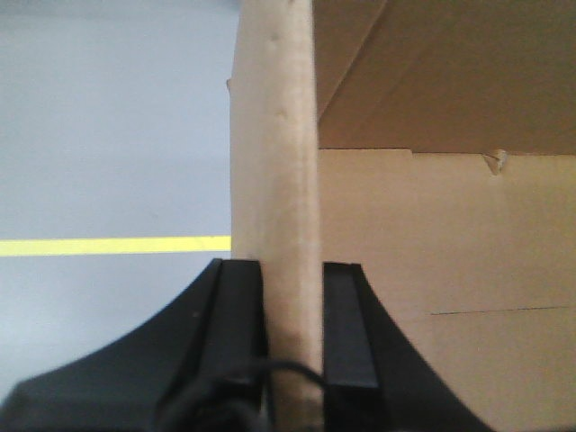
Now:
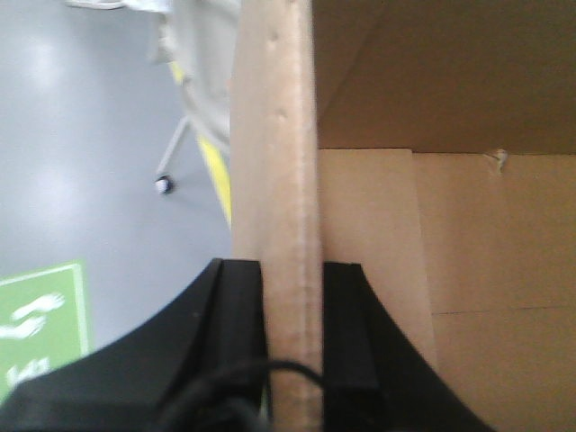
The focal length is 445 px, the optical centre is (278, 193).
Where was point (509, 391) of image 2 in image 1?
[508, 391]
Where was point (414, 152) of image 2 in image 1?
[413, 152]
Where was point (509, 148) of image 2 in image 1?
[509, 149]
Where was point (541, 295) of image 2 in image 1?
[540, 295]
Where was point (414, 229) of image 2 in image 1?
[413, 229]
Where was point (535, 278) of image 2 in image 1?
[534, 278]
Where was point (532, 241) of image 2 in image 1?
[531, 241]
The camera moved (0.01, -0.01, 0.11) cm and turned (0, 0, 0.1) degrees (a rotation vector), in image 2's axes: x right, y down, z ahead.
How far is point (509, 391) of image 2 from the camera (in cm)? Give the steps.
Match in image 1: (508, 391)
Lens distortion: small
Corrected for the turn = (508, 391) rotated by (0, 0, -0.1) degrees = (508, 391)
Shift in x = 508 - 509 = -1 px, too small to triangulate
Depth: about 32.9 cm
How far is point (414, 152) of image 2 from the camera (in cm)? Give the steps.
Match in image 1: (413, 152)
Lens distortion: small
Corrected for the turn = (413, 152) rotated by (0, 0, -0.1) degrees = (413, 152)
Shift in x = 413 - 414 = -1 px, too small to triangulate
Depth: about 35.8 cm
